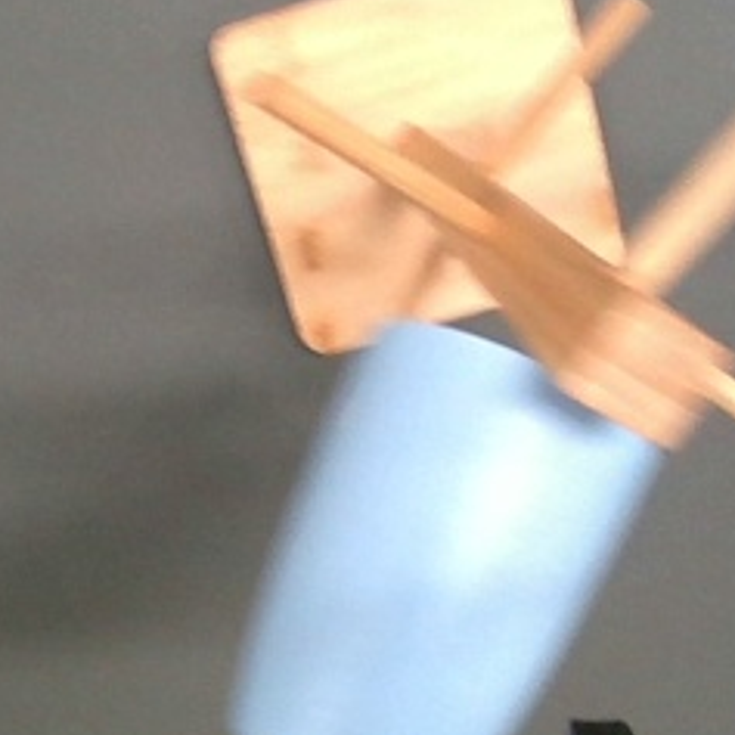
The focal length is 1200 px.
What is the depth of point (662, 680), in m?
0.655
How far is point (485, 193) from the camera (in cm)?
36.5
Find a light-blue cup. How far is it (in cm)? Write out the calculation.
Position in the image: (463, 507)
Endpoints: (289, 506), (566, 645)
Apparent span = √((566 - 289)² + (645 - 506)²) = 310 px
Actual span ≈ 7.5 cm
Depth = focal length · actual span / apparent span = 1200 · 7.5 / 310 = 29.0 cm
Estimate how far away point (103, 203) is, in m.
0.572
